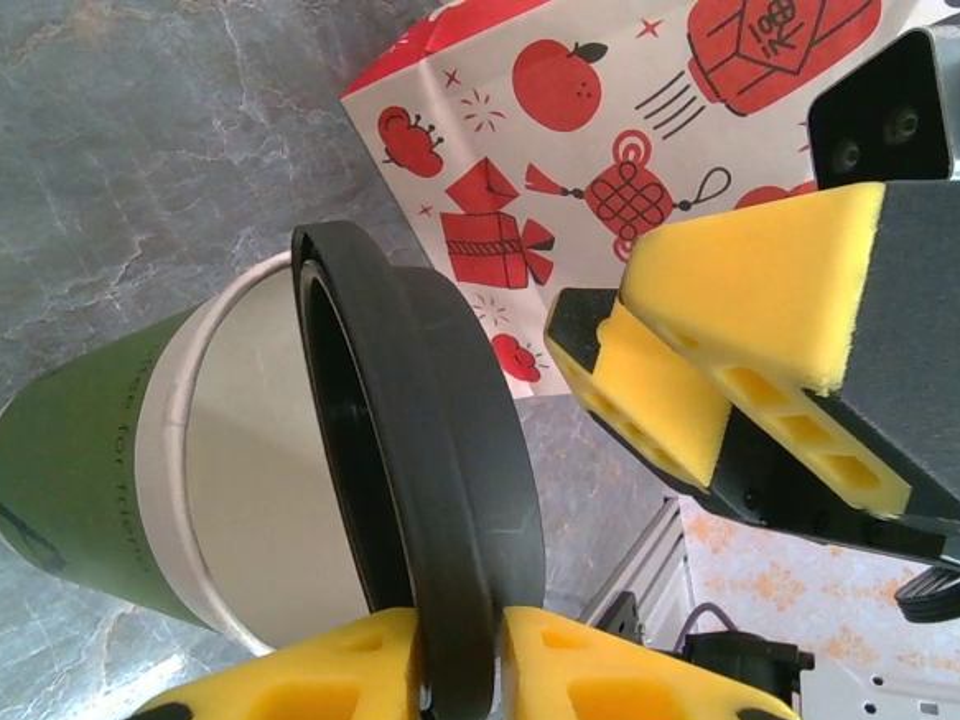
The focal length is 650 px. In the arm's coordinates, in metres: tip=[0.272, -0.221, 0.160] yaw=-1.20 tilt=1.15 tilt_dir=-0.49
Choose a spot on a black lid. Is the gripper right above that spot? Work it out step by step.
Black lid: at (428, 495)
Where the gripper would land: (177, 606)
Gap right in the image ≈ -0.022 m (as if seen from straight overhead; perspective puts the point's pixel right of the landing spot)
Gap up in the image ≈ 0.019 m
Image right, in the arm's axes = (cos(yaw), sin(yaw)) = (cos(-1.20), sin(-1.20)) = (0.362, -0.932)
Image up, in the arm's axes = (-sin(yaw), cos(yaw)) = (0.932, 0.362)
Move = gap right × image right + gap up × image up = -0.022 × (0.362, -0.932) + 0.019 × (0.932, 0.362) = (0.010, 0.027) m
Target = tip + move = (0.272, -0.221) + (0.010, 0.027) = (0.282, -0.194) m
Length of the move = √(0.010² + 0.027²) = 0.029 m
Lined up (within 0.02 m)? 0.029 ≥ 0.02, so no
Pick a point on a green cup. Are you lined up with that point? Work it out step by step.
Green cup: at (91, 445)
Where the gripper would land: (177, 606)
Gap right in the image ≈ -0.016 m
Gap up in the image ≈ 0.032 m
Image right, in the arm's axes = (cos(yaw), sin(yaw)) = (cos(-1.20), sin(-1.20)) = (0.362, -0.932)
Image up, in the arm's axes = (-sin(yaw), cos(yaw)) = (0.932, 0.362)
Move = gap right × image right + gap up × image up = -0.016 × (0.362, -0.932) + 0.032 × (0.932, 0.362) = (0.024, 0.026) m
Target = tip + move = (0.272, -0.221) + (0.024, 0.026) = (0.296, -0.195) m
Length of the move = √(0.024² + 0.026²) = 0.035 m
Lined up (within 0.02 m)? 0.035 ≥ 0.02, so no
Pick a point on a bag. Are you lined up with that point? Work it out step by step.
Bag: at (626, 149)
Where the gripper would land: (177, 606)
Gap right in the image ≈ 0.165 m
Gap up in the image ≈ 0.169 m
Image right, in the arm's axes = (cos(yaw), sin(yaw)) = (cos(-1.20), sin(-1.20)) = (0.362, -0.932)
Image up, in the arm's axes = (-sin(yaw), cos(yaw)) = (0.932, 0.362)
Move = gap right × image right + gap up × image up = 0.165 × (0.362, -0.932) + 0.169 × (0.932, 0.362) = (0.217, -0.093) m
Target = tip + move = (0.272, -0.221) + (0.217, -0.093) = (0.489, -0.314) m
Length of the move = √(0.217² + (-0.093)²) = 0.236 m
Lined up (within 0.02 m)? 0.236 ≥ 0.02, so no
